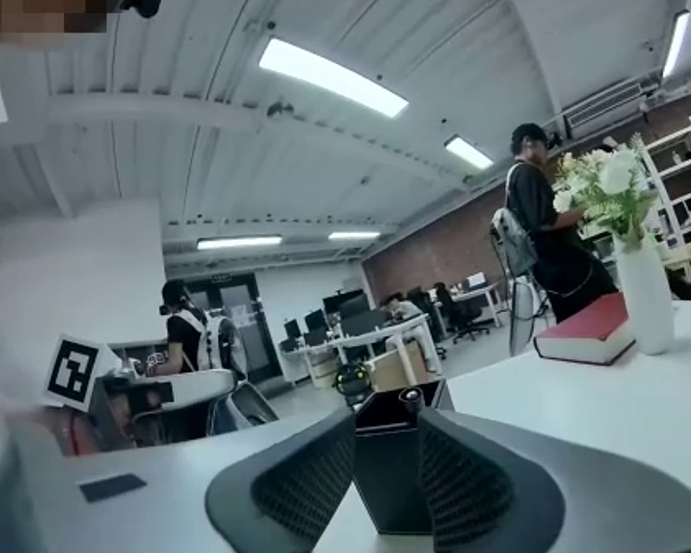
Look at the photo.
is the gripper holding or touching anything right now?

there's a black box-like object between the gripper's fingers, but it's not clear whether they're actually gripping it.

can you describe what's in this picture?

it's a tilted wide-angle view of an office with people wearing backpacks, desks with monitors, and a white table in front with a red book and a vase of flowers.

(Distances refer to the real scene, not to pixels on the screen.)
dist point (x=455, y=260) to point (x=276, y=114)?

3.93 metres

How far apart are point (x=388, y=179) and the spot @ (x=391, y=479) in real space, point to point?

3.98 metres

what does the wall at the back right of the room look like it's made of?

reddish-brown brick

